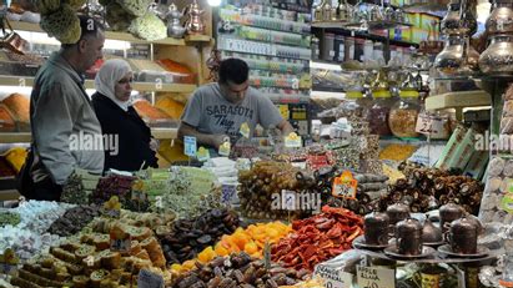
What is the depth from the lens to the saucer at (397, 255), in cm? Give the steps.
Opposite edges: (384, 253), (435, 252)
True span across the line of sight ≈ 16.8 cm
Apparent span = √((435 - 384)² + (253 - 252)²) = 51 px
Focal length ≈ 670 px
Distance = focal length · true span / apparent span = 670 · 16.8 / 51 = 220.7 cm
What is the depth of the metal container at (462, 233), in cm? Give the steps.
Opposite edges: (465, 216), (465, 254)
True span across the line of sight ≈ 12.4 cm
Apparent span = 254 - 216 = 38 px
Distance = focal length · true span / apparent span = 670 · 12.4 / 38 = 218.6 cm
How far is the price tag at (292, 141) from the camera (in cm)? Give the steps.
Opposite edges: (283, 140), (301, 140)
True span across the line of sight ≈ 12.2 cm
Apparent span = 301 - 283 = 18 px
Distance = focal length · true span / apparent span = 670 · 12.2 / 18 = 454.1 cm
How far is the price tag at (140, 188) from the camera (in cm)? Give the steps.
Opposite edges: (139, 179), (139, 200)
True span across the line of sight ≈ 12.5 cm
Apparent span = 200 - 179 = 21 px
Distance = focal length · true span / apparent span = 670 · 12.5 / 21 = 398.8 cm
